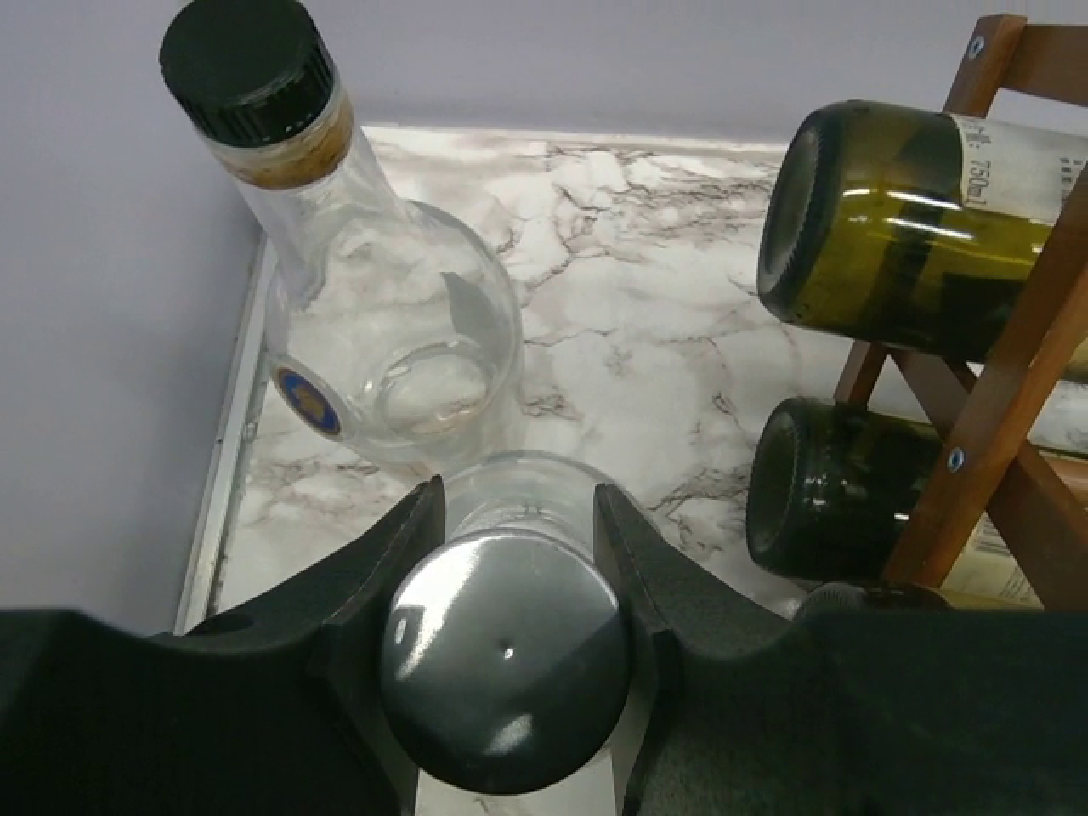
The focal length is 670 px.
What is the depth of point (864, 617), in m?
0.034
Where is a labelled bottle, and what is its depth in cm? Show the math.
Pixel: (912, 216)
Edges: (896, 345), (940, 113)
Span in the image = √((940 − 896)² + (345 − 113)²) = 236 px
Actual span ≈ 7.1 cm
Distance = focal length × actual span / span in the image = 670 × 7.1 / 236 = 20.2 cm
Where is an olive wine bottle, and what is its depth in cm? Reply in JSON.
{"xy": [840, 471], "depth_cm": 24.5}
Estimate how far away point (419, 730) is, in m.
0.087
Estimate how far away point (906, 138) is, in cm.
19.6
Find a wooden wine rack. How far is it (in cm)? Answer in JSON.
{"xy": [991, 471], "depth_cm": 18.8}
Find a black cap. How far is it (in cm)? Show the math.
Pixel: (247, 67)
Edges: (164, 73), (334, 73)
Span in the image = 334 − 164 = 170 px
Actual span ≈ 2.8 cm
Distance = focal length × actual span / span in the image = 670 × 2.8 / 170 = 11.0 cm
